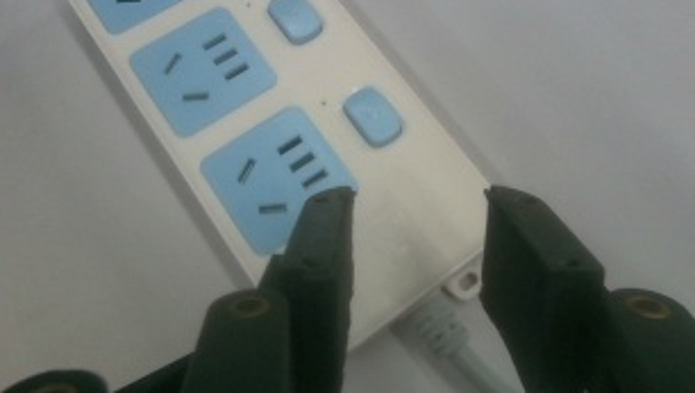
Input: What's the distance to the strip located at (225, 67) from the camera position?
Output: 152 mm
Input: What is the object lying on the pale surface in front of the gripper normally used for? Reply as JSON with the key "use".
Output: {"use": "supplying electricity to several plugged-in devices"}
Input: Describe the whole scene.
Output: A white power strip with light blue socket panels and light blue switches lies diagonally on a plain, pale surface. The dark jaws of a gripper reach in from the bottom of the view, and a pale cable leaves the near end of the strip.
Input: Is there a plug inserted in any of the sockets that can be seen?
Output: No, none can be seen.
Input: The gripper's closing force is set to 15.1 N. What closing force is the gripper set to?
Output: The gripper's closing force is set to 15.1 N.
Input: Give me the direct distance from the spot at pixel (575, 160) to the strip located at (225, 67).
Output: 125 mm
Input: Who's farther from the camera here, the spot at pixel (478, 387) or the spot at pixel (530, 139)?
Output: the spot at pixel (530, 139)
